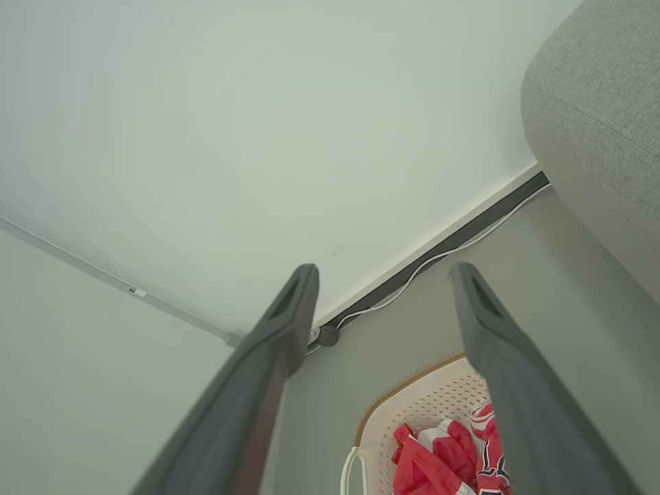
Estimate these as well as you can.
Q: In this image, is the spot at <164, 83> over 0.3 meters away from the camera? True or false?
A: True.
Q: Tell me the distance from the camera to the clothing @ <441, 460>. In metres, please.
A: 0.416
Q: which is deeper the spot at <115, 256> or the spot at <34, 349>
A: spot at <115, 256>
